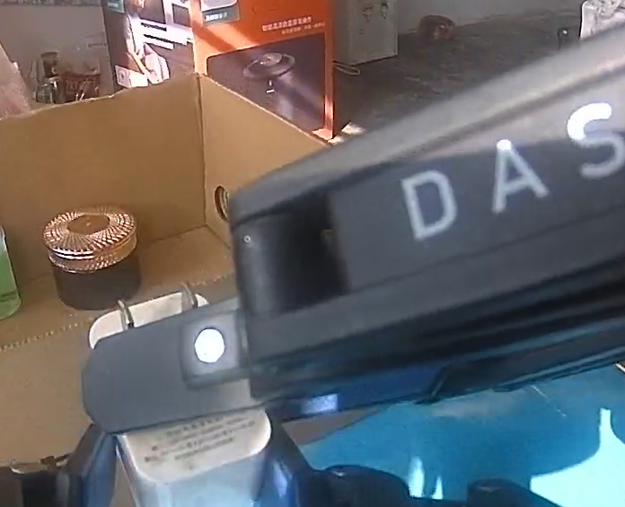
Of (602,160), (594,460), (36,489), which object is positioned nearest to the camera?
(602,160)

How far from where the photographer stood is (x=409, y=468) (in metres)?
0.300

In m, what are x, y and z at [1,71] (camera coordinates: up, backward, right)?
(0.438, -1.408, -0.711)

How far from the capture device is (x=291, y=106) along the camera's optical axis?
5.520ft

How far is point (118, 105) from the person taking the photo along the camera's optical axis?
403mm

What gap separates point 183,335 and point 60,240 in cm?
31.1

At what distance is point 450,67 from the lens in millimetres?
2405

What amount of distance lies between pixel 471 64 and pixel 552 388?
2.295 meters

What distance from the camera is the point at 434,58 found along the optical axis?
2495 millimetres

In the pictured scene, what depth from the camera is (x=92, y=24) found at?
6.429 feet

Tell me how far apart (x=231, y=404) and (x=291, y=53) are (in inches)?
62.73

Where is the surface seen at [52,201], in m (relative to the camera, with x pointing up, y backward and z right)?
(0.034, -0.404, -0.164)

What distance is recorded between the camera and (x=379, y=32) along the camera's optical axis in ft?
7.934

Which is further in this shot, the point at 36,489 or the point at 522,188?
the point at 36,489

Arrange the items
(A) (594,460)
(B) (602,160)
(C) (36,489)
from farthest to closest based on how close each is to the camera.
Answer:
1. (A) (594,460)
2. (C) (36,489)
3. (B) (602,160)

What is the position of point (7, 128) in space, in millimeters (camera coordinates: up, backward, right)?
(77, -368, -180)

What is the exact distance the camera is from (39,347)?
19.8 cm

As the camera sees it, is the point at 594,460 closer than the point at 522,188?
No

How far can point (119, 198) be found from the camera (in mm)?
432

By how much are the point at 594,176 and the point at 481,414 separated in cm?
30.1

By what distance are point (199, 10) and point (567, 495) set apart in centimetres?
132.9

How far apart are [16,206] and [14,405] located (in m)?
0.223
